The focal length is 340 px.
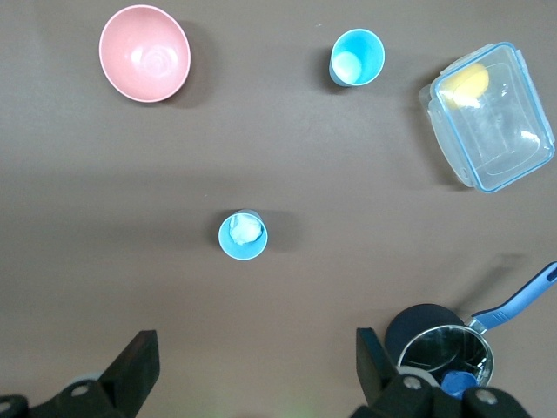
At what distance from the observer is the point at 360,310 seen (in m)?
0.652

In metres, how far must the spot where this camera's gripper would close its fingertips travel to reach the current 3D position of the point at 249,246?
0.416

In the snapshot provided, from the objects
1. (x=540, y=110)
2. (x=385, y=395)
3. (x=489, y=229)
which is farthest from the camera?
(x=489, y=229)

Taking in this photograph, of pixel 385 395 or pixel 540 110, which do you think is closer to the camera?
pixel 385 395

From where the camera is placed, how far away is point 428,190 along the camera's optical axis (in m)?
0.601

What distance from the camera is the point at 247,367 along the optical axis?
67.6 cm

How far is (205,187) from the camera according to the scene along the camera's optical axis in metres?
0.596

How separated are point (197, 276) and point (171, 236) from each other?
0.089 metres

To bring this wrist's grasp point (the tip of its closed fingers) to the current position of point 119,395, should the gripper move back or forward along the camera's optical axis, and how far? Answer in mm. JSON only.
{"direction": "back", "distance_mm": 50}

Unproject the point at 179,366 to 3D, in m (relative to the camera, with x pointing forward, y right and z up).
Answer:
(0.674, -0.203, -0.314)

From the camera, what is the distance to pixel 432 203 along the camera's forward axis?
0.607 metres

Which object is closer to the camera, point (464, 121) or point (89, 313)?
point (464, 121)

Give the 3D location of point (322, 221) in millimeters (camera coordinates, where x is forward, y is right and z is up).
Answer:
(612, 76, -20)

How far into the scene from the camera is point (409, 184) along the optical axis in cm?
59.8

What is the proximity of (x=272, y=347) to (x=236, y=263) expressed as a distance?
189 mm

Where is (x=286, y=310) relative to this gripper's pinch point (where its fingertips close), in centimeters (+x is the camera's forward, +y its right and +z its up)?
(48.6, 2.3, -13.4)

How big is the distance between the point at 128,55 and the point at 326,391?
2.375ft

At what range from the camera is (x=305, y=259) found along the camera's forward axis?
628mm

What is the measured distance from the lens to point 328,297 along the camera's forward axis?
2.116ft

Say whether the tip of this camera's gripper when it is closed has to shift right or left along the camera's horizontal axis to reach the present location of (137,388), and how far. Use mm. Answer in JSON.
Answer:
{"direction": "left", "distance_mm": 44}

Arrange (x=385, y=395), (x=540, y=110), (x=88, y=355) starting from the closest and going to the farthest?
(x=385, y=395), (x=540, y=110), (x=88, y=355)

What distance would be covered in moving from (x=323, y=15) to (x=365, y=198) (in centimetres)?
31.2

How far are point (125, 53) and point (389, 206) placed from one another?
0.508m

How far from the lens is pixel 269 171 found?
0.591 m

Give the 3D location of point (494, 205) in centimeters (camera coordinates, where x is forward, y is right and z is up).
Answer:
(60.9, 39.0, 0.8)

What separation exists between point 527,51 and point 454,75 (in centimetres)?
16.6

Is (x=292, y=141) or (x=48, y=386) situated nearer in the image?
(x=292, y=141)
